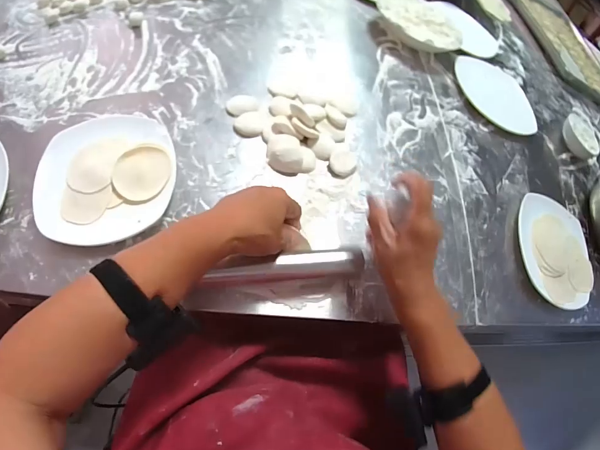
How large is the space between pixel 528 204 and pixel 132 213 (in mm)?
569

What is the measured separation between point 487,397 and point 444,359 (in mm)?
64

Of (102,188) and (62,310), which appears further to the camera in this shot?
(102,188)

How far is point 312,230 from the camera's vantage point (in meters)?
0.44

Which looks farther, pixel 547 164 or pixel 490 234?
pixel 547 164

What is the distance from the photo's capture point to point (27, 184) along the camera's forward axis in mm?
393

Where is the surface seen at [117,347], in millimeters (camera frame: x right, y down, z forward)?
(-129, 86, 237)

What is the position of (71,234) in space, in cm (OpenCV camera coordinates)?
(-25.6, 0.5, 37.3)

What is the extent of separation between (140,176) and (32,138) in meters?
0.20

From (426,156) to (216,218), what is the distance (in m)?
0.37

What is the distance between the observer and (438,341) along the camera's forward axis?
33.4 centimetres

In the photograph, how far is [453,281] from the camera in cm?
45.9

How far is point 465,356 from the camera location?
1.103 feet

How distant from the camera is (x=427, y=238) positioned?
0.35 meters

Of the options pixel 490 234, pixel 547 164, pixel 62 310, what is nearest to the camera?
pixel 62 310

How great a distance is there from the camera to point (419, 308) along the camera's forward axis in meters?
0.34

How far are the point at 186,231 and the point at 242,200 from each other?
6.3 cm

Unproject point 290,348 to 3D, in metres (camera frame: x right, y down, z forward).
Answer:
(-0.010, 0.149, 0.442)

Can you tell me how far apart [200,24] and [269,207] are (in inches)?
16.62

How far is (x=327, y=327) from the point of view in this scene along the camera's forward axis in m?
0.46

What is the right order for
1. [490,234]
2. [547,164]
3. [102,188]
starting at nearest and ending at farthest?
[102,188]
[490,234]
[547,164]

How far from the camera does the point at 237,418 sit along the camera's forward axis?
13.35 inches
